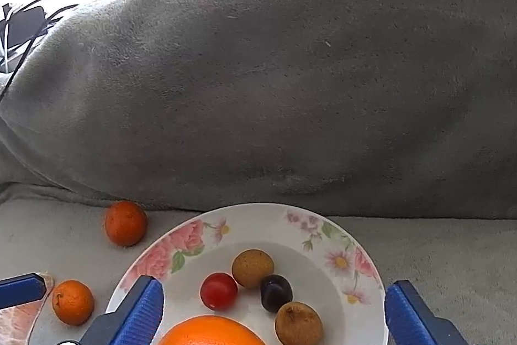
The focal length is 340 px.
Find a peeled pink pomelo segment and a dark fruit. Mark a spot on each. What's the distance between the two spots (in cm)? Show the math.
Peeled pink pomelo segment: at (12, 326), depth ≈ 22.6 cm
Dark fruit: at (276, 291), depth ≈ 20.0 cm
Gap in the image plane ≈ 24.6 cm
Depth gap = 22.6 − 20.0 = 2.6 cm
Total distance = √(gap in the image plane² + depth gap²) = √(24.6² + 2.6²) = 24.7 cm
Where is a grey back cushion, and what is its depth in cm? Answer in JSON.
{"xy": [399, 74], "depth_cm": 16.7}
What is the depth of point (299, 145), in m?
0.226
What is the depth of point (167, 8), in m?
0.174
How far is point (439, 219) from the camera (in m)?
0.235
